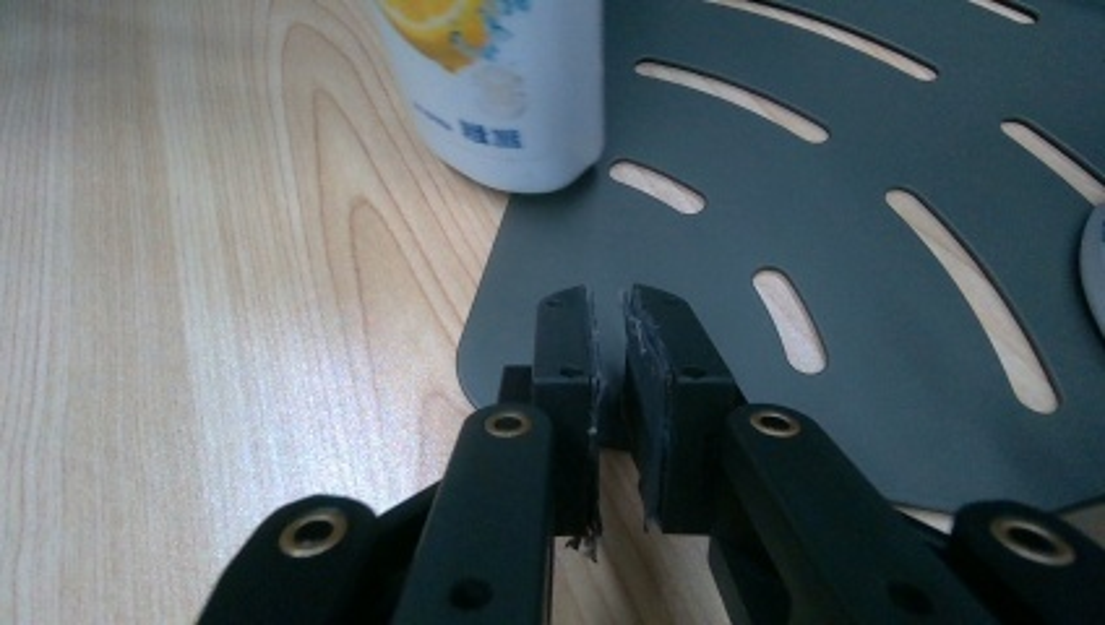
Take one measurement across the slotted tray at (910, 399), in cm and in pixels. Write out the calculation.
Real span: about 12.7 cm
Opposite edges: (493, 255), (1075, 255)
Apparent span = 1075 - 493 = 582 px
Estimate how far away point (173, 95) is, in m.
0.173
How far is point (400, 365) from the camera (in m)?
0.120
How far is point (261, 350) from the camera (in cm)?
12.4
